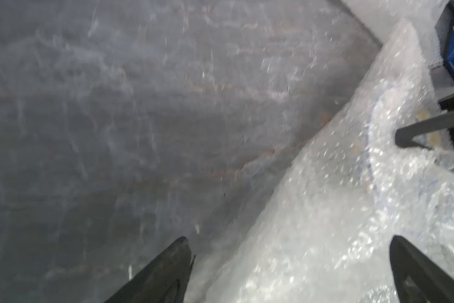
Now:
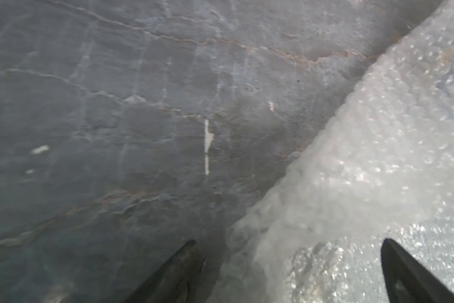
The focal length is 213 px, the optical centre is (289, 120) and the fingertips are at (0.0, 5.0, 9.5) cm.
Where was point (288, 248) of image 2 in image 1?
out of view
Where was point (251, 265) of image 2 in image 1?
out of view
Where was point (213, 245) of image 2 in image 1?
out of view
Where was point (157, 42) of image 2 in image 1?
[75, 209]
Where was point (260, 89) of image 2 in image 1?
[185, 217]
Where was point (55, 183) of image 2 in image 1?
out of view
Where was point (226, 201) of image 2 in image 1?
out of view
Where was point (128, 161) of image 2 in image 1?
out of view
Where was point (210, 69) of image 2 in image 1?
[132, 215]
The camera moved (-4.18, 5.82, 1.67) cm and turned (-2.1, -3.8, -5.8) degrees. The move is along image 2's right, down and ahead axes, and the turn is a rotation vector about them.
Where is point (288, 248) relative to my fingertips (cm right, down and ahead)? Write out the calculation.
Same point in image 1: out of view, so can't triangulate
Depth by eye ≈ 11.1 cm
Right of the camera ≈ 0.0 cm
Down from the camera ≈ 6.2 cm
From the fingertips = (right, down, depth) − fingertips = (0.0, 6.2, 11.1) − (0.0, 5.0, 9.5) = (0.0, 1.2, 1.6) cm
Between the fingers? maybe
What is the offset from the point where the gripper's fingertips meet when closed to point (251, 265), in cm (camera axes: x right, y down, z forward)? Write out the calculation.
Same point in image 1: out of view, so can't triangulate
Depth by eye ≈ 10.3 cm
Right of the camera ≈ -1.8 cm
Down from the camera ≈ 6.6 cm
From the fingertips = (right, down, depth) − fingertips = (-1.8, 6.6, 10.3) − (0.0, 5.0, 9.5) = (-1.8, 1.6, 0.8) cm
Between the fingers? maybe
